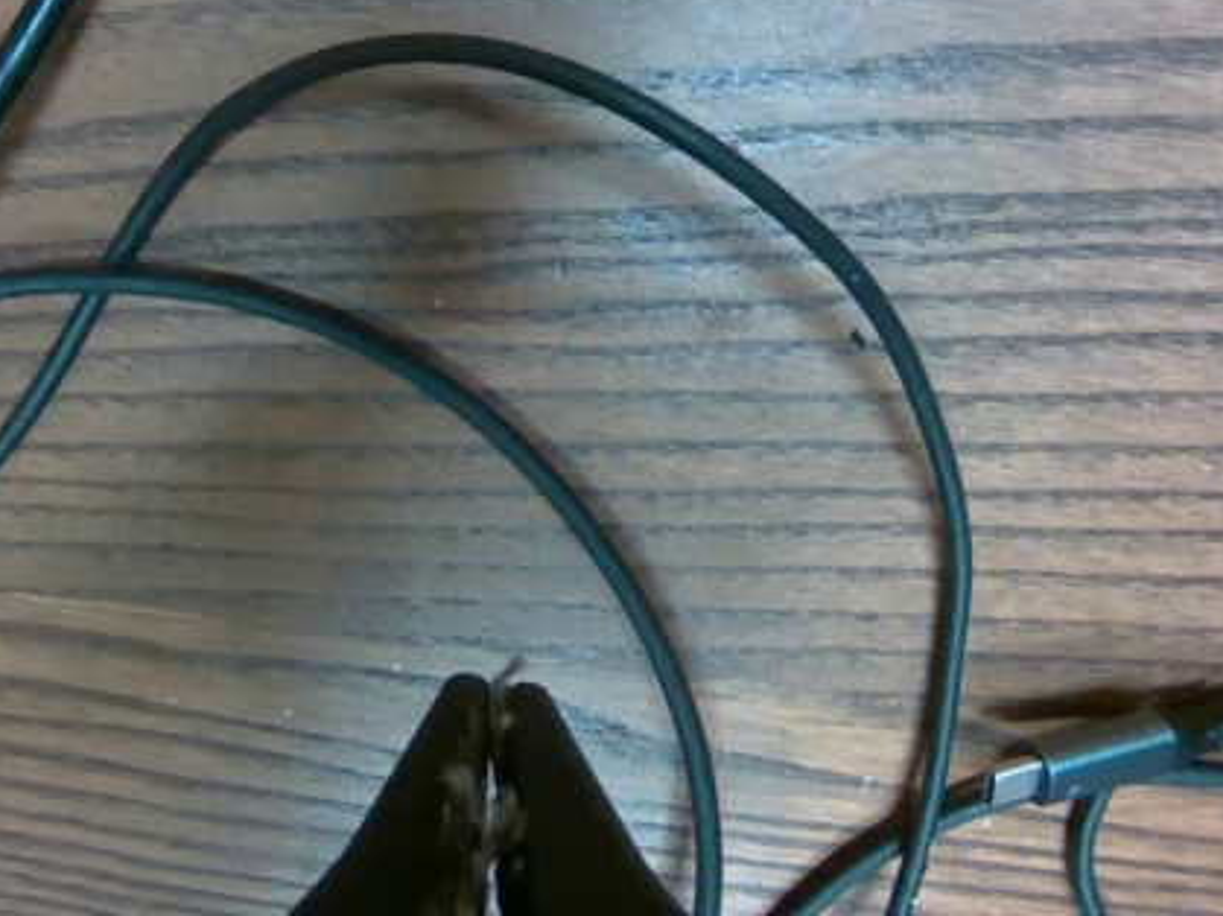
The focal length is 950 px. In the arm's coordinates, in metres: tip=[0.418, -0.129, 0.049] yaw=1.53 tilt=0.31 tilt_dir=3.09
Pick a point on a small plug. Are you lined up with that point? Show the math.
Small plug: pixel (1063, 768)
Spot straight below the gripper: (500, 560)
Error right in the image ≈ 0.083 m
Error up in the image ≈ -0.027 m
Image right, in the arm's axes = (cos(yaw), sin(yaw)) = (cos(1.53), sin(1.53)) = (0.041, 0.999)
Image up, in the arm's axes = (-sin(yaw), cos(yaw)) = (-0.999, 0.041)
Move = error right * image right + error up * image up = 0.083 * (0.041, 0.999) + (-0.027) * (-0.999, 0.041) = (0.030, 0.082) m
New position = tip + move = (0.418, -0.129) + (0.030, 0.082) = (0.448, -0.047) m
Length of the move = sqrt(0.030^2 + 0.082^2) = 0.087 m
Lined up (within 0.02 m)? 0.087 >= 0.02, so no
